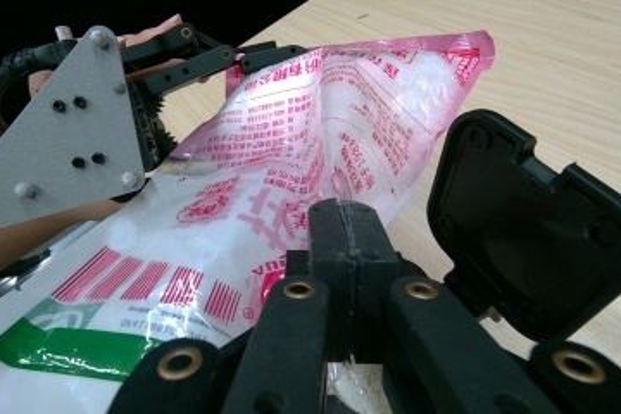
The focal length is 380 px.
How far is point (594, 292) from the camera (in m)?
0.11
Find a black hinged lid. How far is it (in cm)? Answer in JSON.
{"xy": [537, 250], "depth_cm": 12.6}
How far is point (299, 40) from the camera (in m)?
0.48
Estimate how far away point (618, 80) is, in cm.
31.1
